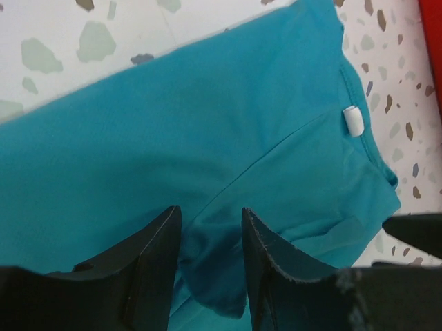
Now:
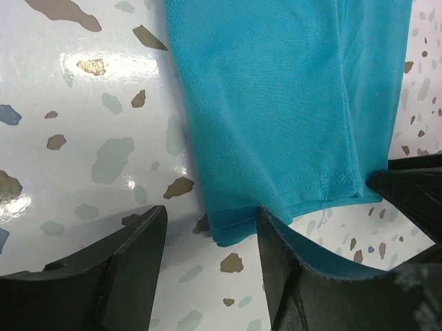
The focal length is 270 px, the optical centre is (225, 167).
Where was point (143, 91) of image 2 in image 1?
out of view
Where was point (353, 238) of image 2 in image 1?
out of view
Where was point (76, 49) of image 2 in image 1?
out of view
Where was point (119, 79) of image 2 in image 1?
out of view
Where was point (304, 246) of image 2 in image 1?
on the gripper
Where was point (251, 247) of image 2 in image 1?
out of view
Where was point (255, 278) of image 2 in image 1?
out of view
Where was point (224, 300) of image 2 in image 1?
out of view
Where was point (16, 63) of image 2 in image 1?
out of view
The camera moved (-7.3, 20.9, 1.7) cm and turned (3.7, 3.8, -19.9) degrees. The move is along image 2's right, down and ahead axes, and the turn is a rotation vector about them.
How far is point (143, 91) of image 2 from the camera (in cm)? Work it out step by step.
In image 1: out of view, so can't triangulate
Estimated depth ≈ 13.9 cm
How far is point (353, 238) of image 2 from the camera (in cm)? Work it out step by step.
In image 1: out of view, so can't triangulate
Estimated depth ≈ 25.2 cm
